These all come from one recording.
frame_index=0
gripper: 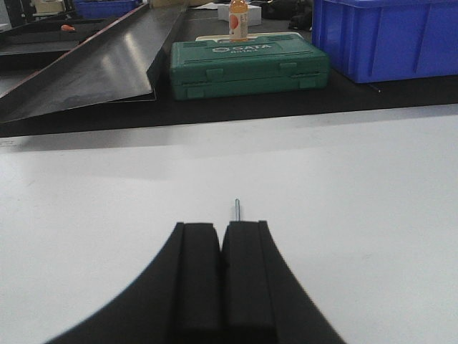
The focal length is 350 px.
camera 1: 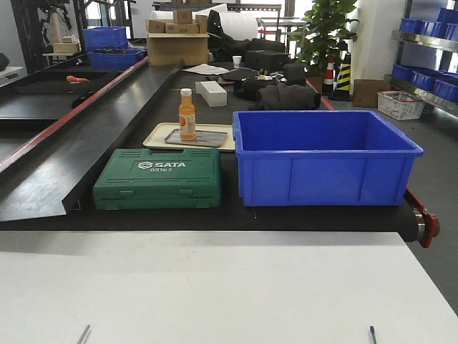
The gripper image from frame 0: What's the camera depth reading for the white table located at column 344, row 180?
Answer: 529 millimetres.
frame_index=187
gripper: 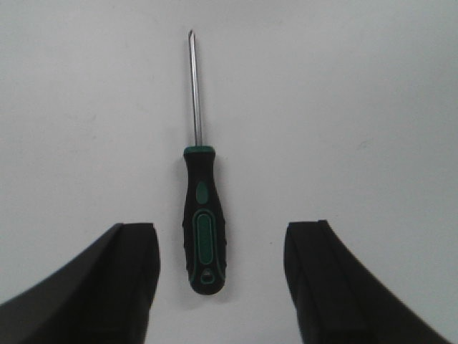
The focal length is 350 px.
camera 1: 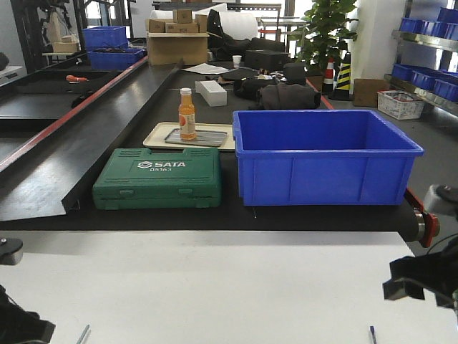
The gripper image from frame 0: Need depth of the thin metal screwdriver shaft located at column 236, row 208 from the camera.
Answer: The camera is 477 millimetres from the thin metal screwdriver shaft located at column 236, row 208.
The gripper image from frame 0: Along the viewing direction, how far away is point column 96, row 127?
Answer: About 754 millimetres from the camera.
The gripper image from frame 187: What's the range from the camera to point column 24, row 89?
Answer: Somewhere near 301 millimetres.
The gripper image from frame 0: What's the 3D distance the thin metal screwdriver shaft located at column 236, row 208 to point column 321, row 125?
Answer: Around 319 millimetres, point to point.
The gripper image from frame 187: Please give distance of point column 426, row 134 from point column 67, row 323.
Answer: Straight line: 331 millimetres.
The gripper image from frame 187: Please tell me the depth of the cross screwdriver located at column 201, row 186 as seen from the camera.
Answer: Depth: 285 millimetres.
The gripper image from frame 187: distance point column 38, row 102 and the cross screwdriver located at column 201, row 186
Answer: It comes to 157 millimetres.
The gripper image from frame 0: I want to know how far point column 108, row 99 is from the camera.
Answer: About 670 millimetres.
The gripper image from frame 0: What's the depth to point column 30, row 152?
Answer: Point column 30, row 152 sits about 670 millimetres away.
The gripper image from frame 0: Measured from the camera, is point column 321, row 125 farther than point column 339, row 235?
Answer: yes
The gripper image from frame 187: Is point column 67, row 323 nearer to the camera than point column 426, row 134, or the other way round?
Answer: point column 67, row 323
